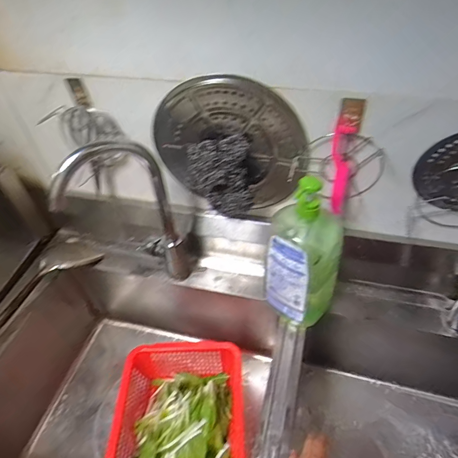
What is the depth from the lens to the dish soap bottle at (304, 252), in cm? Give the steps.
Edge pixels: (316, 177), (292, 322)
Real span parallel to the image plane ≈ 24.4 cm
Span in pixels = √((316 - 292)² + (322 - 177)²) = 147 px
Focal length ≈ 360 px
Distance = focal length · real span / span in pixels = 360 · 24.4 / 147 = 59.8 cm
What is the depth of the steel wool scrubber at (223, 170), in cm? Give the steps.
Edge pixels: (233, 134), (233, 217)
Real span parallel to the image plane ≈ 14.3 cm
Span in pixels = 217 - 134 = 83 px
Distance = focal length · real span / span in pixels = 360 · 14.3 / 83 = 62.0 cm
